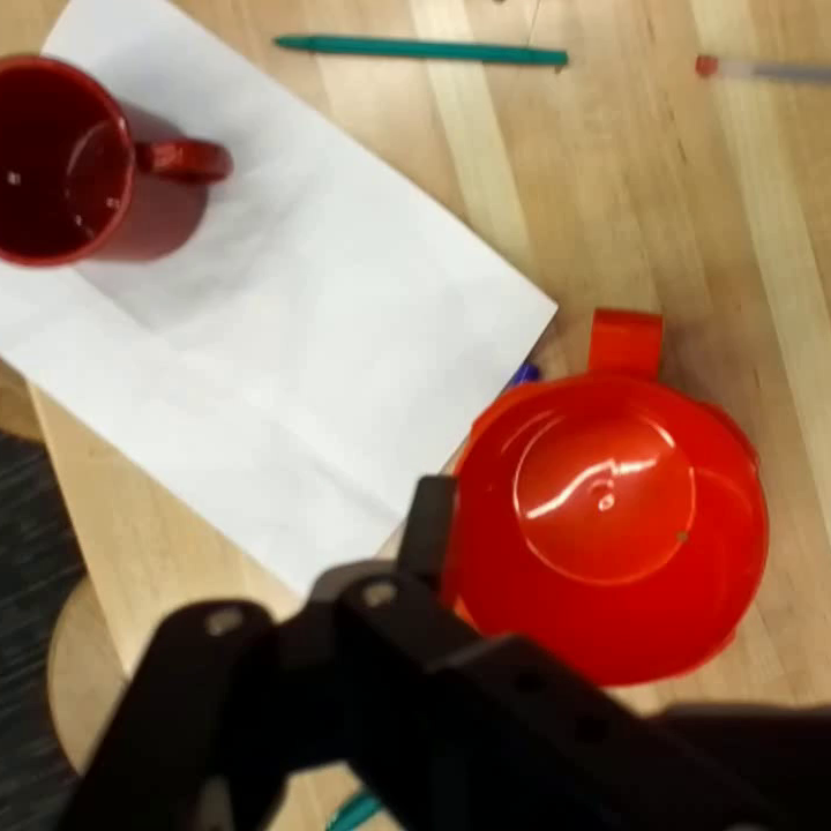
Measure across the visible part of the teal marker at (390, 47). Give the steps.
True span ~ 14.8 cm
Edge pixels: (274, 41), (566, 58)
Span in the image = sqrt((566 - 274)**2 + (58 - 41)**2) = 292 px
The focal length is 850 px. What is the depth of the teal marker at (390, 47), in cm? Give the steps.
Depth = focal length * true span / span in the image = 850 * 14.8 / 292 = 43.1 cm
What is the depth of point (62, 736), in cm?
83.7
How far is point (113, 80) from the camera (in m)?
0.439
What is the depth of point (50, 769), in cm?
157.8
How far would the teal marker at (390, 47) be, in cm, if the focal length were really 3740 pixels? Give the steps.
Depth = focal length * true span / span in the image = 3740 * 14.8 / 292 = 189.6 cm
